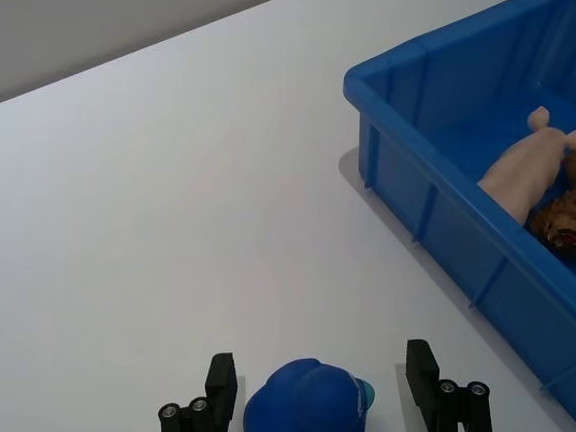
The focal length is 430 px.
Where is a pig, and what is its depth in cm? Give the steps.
Location: (520, 166)
Endpoints: (513, 145), (554, 176)
Apparent span = √((554 − 513)² + (176 − 145)²) = 51 px
True span ≈ 2.5 cm
Distance = focal length × true span ÷ apparent span = 430 × 2.5 ÷ 51 = 21.1 cm
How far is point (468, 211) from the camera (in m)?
0.162
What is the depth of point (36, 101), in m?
0.314
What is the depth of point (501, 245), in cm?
15.3
